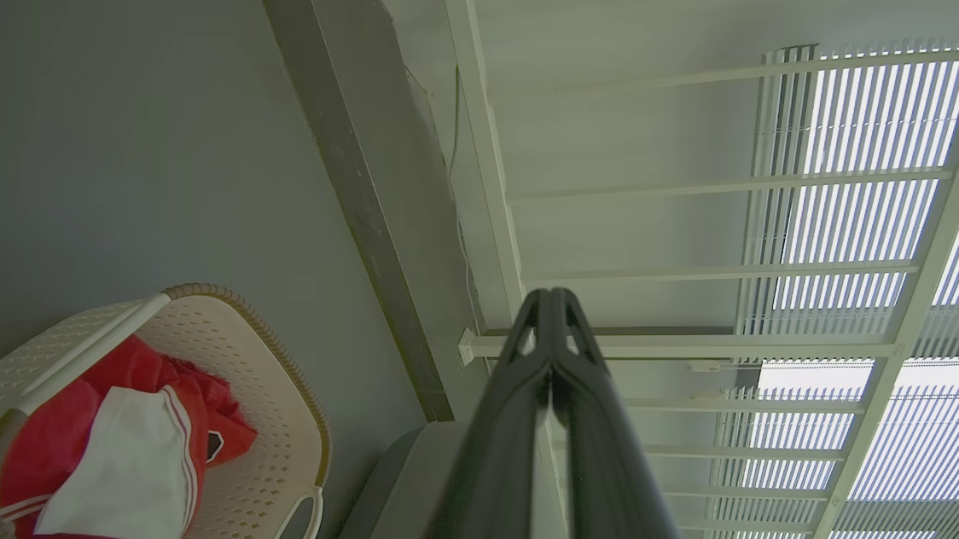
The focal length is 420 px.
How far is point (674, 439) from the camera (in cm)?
117.7
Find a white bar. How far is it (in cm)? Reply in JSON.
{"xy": [783, 269], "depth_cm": 84.9}
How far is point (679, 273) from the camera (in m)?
0.863
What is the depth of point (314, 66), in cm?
61.4
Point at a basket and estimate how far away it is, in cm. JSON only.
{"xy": [195, 321], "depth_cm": 38.7}
